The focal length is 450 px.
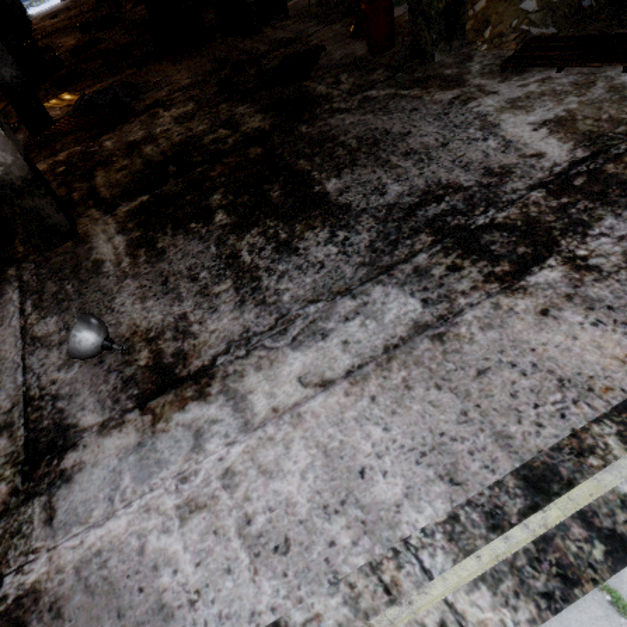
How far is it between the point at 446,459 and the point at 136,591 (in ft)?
6.15

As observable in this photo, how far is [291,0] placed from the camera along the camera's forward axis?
12556mm

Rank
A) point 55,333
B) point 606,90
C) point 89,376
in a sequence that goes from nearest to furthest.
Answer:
point 89,376, point 55,333, point 606,90

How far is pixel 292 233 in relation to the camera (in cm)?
452

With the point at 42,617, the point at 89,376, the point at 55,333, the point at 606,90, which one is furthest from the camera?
the point at 606,90

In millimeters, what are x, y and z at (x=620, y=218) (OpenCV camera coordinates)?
(2286, -695, 3578)

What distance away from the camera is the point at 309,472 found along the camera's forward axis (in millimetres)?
2618

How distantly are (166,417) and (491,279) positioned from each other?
260cm

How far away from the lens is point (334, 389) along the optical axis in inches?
119

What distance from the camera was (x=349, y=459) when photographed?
2622 mm

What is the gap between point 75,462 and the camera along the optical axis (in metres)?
3.07

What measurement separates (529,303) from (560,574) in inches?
68.0

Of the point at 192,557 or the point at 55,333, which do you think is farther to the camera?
the point at 55,333

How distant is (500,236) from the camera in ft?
12.3

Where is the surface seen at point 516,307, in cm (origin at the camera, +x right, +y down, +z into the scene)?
(138, -2, 318)

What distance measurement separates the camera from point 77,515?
108 inches

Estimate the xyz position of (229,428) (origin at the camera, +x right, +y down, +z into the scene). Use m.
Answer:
(-0.58, 0.79, 2.98)

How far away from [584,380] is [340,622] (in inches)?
74.6

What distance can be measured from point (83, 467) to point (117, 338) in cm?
131

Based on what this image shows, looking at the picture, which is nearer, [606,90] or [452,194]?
[452,194]

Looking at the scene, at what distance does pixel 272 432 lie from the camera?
288cm

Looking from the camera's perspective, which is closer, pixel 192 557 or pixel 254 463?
pixel 192 557

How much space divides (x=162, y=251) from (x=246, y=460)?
9.65 feet
